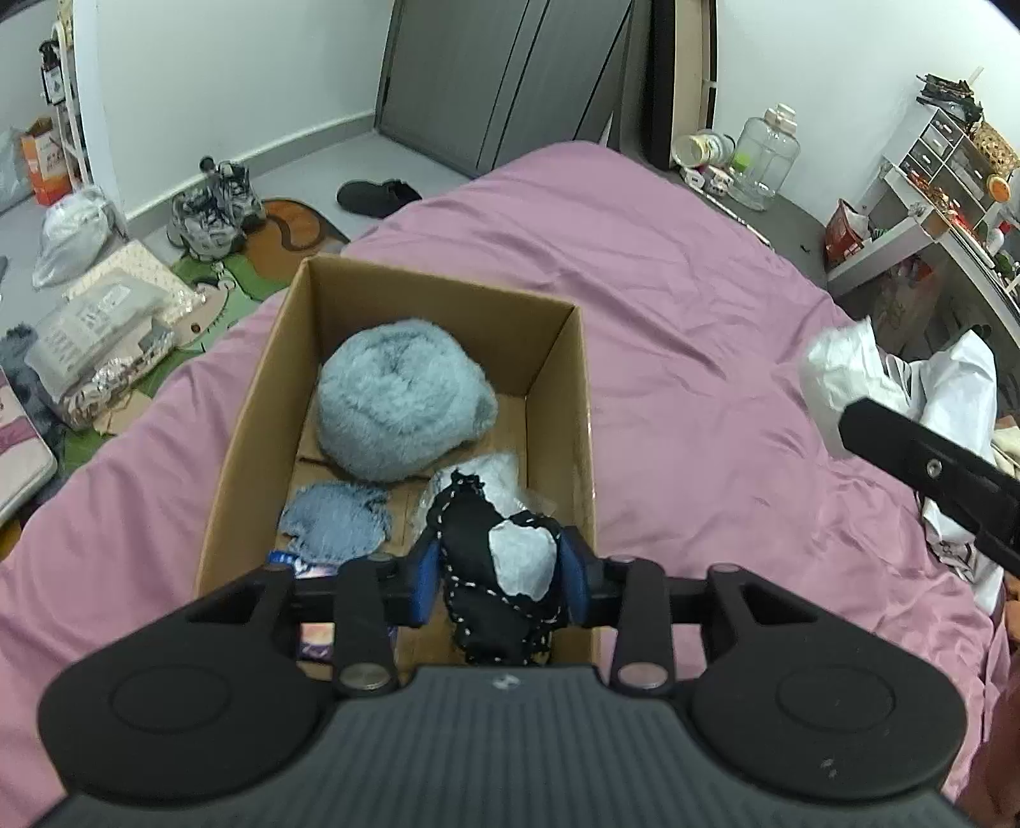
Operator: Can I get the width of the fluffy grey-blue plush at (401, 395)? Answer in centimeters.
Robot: about 9.1 centimeters
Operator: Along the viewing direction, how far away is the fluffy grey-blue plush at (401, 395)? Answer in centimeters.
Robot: about 22.3 centimeters
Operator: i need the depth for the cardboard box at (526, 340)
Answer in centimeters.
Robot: about 27.3 centimeters
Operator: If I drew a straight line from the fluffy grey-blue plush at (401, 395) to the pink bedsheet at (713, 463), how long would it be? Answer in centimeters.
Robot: about 23.9 centimeters
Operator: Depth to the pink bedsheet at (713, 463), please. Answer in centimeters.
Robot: about 33.4 centimeters
